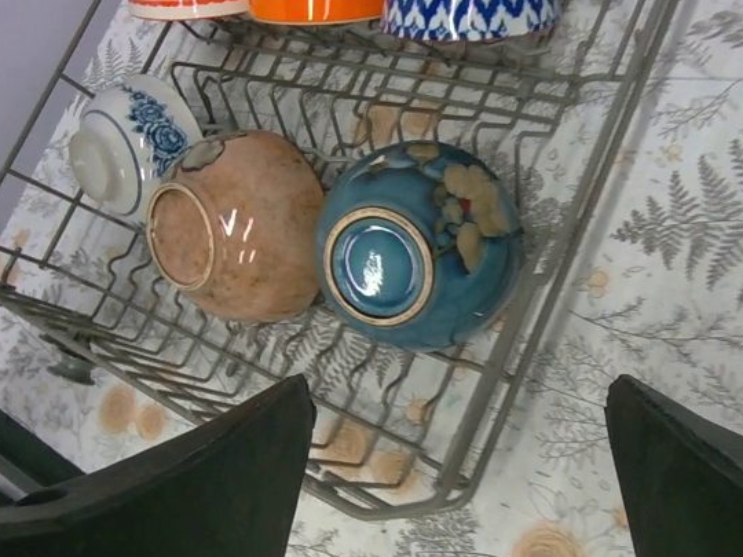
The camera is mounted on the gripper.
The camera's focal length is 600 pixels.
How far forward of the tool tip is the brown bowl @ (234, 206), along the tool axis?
About 7.3in.
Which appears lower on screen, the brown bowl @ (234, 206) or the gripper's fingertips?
The gripper's fingertips are lower in the camera image.
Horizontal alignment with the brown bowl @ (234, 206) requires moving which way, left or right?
Confirmed: left.
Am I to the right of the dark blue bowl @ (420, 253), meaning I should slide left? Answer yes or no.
Yes.
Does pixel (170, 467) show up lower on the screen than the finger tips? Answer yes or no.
Yes.
